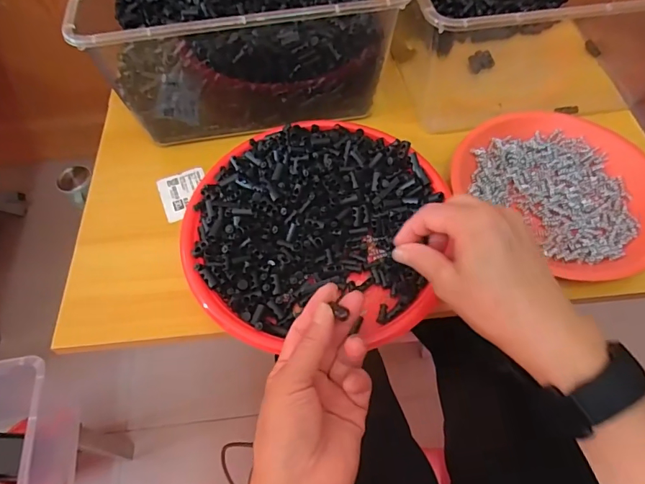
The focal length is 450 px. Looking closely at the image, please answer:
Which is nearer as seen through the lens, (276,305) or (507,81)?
(276,305)

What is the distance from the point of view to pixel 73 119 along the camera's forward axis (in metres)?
1.131

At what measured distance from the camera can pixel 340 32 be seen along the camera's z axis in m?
0.434

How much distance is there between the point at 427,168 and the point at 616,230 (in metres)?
0.180

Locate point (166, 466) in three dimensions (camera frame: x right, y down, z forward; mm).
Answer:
(-286, 411, 822)

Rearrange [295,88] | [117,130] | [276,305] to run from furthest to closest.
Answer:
[117,130] → [295,88] → [276,305]

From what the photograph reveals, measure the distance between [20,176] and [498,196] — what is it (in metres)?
1.153

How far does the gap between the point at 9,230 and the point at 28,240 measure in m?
0.045

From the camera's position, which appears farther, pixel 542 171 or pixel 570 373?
pixel 542 171

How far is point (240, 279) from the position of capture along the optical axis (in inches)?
14.93

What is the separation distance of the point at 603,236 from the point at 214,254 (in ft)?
1.150

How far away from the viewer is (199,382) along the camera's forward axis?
90.7cm

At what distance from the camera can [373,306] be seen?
1.259 ft

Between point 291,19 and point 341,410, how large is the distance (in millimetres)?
314

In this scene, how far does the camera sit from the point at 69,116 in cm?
112.1

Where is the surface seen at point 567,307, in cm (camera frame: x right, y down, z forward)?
(14.5, 3.9, 26.6)

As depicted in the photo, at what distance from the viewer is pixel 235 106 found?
1.531 feet

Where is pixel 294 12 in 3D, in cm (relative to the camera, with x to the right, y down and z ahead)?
(-2.3, -19.3, 37.7)

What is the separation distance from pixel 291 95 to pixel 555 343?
13.38 inches

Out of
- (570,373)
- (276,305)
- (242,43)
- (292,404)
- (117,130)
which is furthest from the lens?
(117,130)

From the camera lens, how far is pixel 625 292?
0.422m

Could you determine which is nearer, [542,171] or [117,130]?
[542,171]

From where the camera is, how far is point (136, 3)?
480mm
